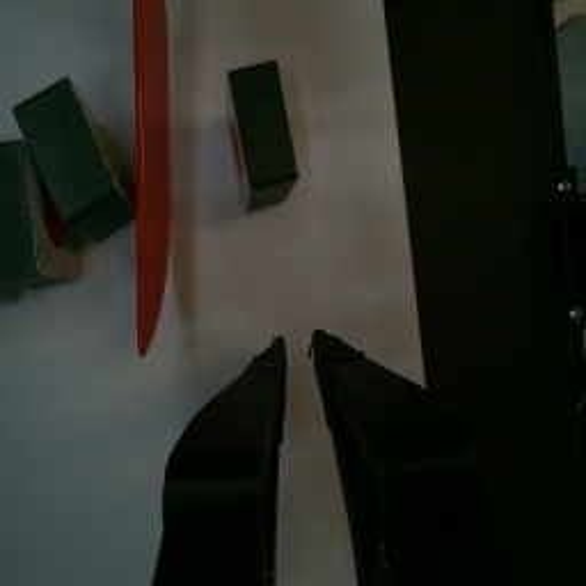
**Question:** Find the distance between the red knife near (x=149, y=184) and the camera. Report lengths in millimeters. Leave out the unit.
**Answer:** 119

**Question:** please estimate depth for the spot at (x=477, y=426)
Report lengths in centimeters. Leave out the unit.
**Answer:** 17.7

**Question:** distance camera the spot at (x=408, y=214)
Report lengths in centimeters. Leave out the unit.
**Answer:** 17.1

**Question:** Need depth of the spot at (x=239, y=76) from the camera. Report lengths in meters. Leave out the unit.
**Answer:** 0.128

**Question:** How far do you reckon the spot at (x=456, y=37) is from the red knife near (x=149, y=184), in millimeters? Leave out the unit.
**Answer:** 157

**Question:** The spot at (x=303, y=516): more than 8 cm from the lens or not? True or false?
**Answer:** True

